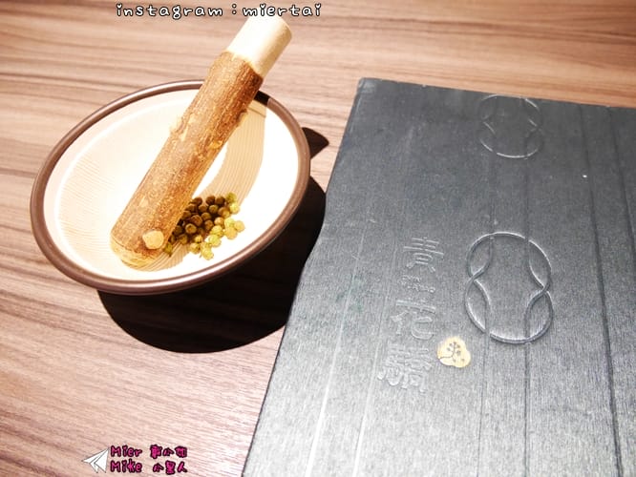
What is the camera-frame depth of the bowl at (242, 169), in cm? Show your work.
Opposite edges: (31, 189), (306, 187)
Real span across the line of sight: about 14.7 cm
Span in the image = sqrt((306 - 31)^2 + (189 - 187)^2) = 275 px
Focal length: about 440 px
Distance from the camera = focal length * real span / span in the image = 440 * 14.7 / 275 = 23.5 cm
